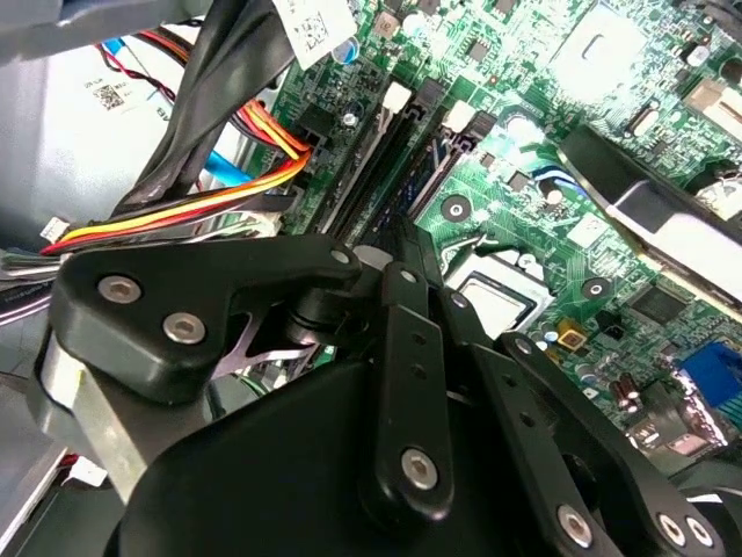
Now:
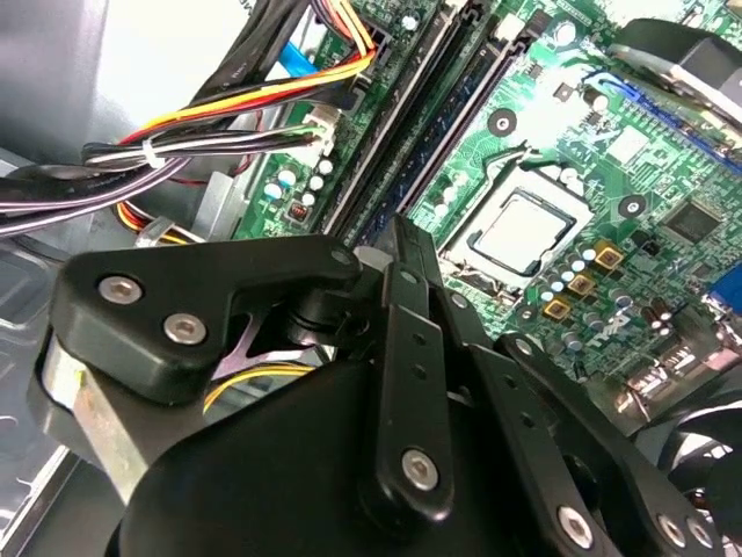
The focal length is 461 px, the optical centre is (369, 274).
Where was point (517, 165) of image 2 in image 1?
[473, 250]
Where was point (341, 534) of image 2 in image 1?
on the gripper
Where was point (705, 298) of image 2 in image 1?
[674, 375]
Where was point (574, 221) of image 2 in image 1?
[535, 303]
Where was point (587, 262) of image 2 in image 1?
[549, 343]
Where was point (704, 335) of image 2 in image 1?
[673, 412]
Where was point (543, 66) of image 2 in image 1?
[495, 155]
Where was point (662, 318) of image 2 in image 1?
[630, 397]
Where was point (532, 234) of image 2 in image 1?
[491, 316]
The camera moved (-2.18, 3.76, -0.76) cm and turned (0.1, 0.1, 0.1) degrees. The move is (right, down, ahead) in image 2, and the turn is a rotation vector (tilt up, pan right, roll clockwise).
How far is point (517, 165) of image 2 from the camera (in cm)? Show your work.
Same point in image 1: (473, 250)
Lens distortion: small
Corrected for the turn = (473, 250) rotated by (-0.1, -0.1, -0.1) degrees = (472, 251)
Parallax in y = 251 − 165 = 86 px
Pixels from centre = 251 − 274 = -23 px
Depth = (focal length × move down − pixels from centre × move ahead) ÷ parallax = (461 × 3.76 − (-23) × (-0.76)) ÷ 86 = (1733.36 − 17.48) ÷ 86 = 1715.88 ÷ 86 = 20.0 cm
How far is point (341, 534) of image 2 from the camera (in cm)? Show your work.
Same point in image 1: it moves with the camera, so can't triangulate
Depth ≈ 5.8 cm
